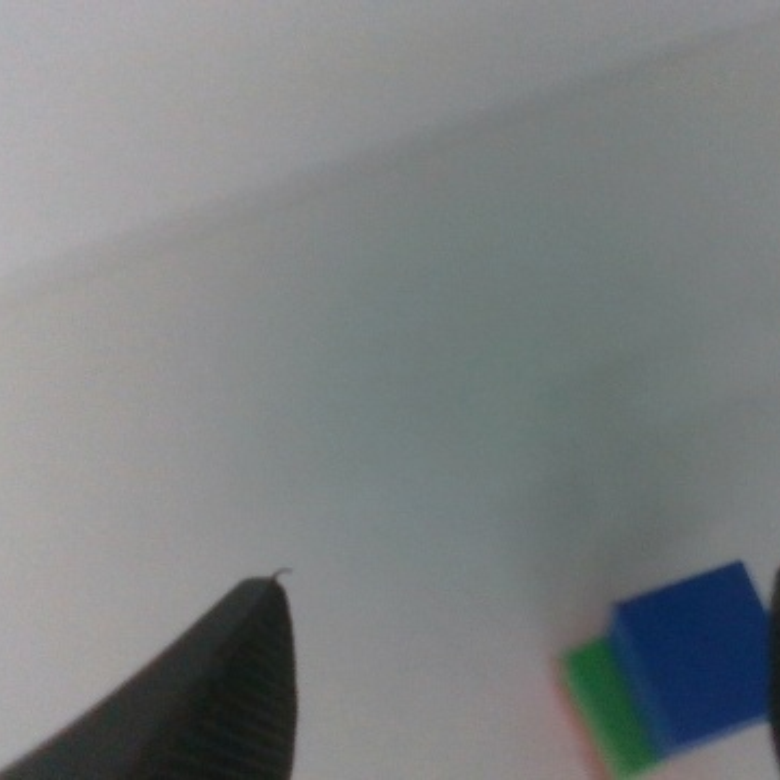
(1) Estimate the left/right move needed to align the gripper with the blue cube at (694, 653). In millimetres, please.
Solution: right 61 mm
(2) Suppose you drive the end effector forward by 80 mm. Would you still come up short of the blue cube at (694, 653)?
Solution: yes
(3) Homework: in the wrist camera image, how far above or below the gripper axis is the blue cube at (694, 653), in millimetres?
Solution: down 135 mm
